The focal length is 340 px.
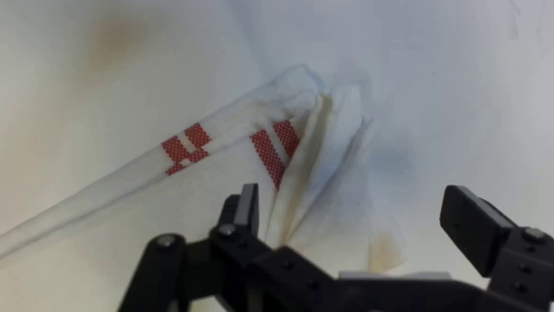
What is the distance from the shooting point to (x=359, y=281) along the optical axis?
95mm

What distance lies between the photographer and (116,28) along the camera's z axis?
179 millimetres

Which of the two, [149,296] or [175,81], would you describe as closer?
[149,296]

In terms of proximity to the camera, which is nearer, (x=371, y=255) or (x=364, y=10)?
(x=364, y=10)

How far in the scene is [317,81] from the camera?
0.641 ft

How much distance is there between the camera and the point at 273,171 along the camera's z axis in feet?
0.66

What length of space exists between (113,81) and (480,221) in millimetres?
186

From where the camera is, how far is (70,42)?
0.587 ft

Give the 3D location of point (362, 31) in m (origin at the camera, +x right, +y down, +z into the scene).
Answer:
(0.048, -0.070, 0.193)

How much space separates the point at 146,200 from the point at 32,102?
77 millimetres

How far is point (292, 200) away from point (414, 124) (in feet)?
0.29

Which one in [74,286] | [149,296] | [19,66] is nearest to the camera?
[149,296]

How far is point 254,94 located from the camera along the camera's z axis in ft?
0.63

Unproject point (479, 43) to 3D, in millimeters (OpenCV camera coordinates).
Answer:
(121, -67, 202)

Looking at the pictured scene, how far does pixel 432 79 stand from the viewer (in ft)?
0.67

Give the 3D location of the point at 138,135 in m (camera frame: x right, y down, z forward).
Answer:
(-0.076, -0.011, 0.191)

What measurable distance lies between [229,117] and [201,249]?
0.310ft

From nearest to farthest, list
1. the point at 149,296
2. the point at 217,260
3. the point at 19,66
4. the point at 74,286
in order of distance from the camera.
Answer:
the point at 149,296 → the point at 217,260 → the point at 19,66 → the point at 74,286

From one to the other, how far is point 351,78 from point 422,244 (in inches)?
4.76

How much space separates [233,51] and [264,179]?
7.5cm

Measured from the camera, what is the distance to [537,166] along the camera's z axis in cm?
22.4

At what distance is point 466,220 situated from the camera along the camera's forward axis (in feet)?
0.46

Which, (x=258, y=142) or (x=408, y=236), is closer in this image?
(x=258, y=142)
